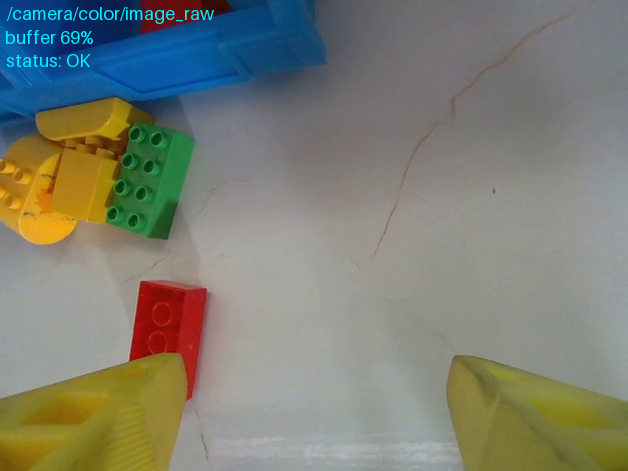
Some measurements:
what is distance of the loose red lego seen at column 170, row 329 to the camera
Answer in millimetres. 207mm
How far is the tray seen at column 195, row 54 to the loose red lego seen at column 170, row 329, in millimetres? 141mm
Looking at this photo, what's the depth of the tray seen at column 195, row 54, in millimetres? 186mm
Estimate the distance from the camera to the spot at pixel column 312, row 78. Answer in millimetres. 215mm
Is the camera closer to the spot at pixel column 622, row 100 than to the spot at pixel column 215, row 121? yes
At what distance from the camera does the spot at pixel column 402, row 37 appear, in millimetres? 201mm
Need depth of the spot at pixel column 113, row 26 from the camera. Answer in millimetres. 238mm
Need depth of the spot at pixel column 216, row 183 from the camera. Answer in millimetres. 229mm
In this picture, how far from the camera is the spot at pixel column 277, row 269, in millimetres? 213mm
